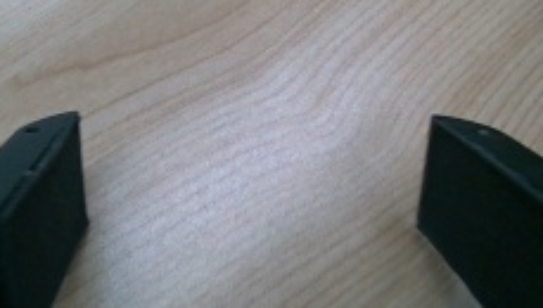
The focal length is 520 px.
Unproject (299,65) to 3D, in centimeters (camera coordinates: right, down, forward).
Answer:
(0.7, -2.2, 12.6)

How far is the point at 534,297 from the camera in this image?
0.073 m

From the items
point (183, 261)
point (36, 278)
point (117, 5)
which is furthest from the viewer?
point (117, 5)

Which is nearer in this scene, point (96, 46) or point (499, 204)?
point (499, 204)

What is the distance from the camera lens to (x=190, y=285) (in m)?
0.099

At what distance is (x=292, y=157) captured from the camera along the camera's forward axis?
115mm

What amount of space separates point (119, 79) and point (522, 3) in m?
0.111

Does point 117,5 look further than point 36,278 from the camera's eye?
Yes

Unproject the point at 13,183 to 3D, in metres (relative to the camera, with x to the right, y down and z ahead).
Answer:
(-0.035, 0.004, 0.066)

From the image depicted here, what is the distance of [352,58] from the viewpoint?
0.130 meters

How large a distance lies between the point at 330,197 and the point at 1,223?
69 millimetres

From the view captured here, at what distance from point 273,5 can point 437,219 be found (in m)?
0.068

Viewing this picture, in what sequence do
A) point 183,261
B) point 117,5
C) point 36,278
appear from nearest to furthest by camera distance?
1. point 36,278
2. point 183,261
3. point 117,5

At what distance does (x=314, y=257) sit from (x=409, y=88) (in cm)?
4.9

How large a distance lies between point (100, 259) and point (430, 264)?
6.6cm

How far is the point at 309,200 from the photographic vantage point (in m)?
0.111

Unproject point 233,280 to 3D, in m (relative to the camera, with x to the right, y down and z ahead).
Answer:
(-0.008, 0.025, 0.101)

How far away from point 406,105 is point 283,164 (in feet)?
0.114

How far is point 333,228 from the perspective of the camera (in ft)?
0.360

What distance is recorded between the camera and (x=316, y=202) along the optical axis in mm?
111

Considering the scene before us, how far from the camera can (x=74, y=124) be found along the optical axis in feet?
0.278

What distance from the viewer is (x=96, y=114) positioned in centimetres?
11.1

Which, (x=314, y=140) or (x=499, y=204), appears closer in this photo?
(x=499, y=204)
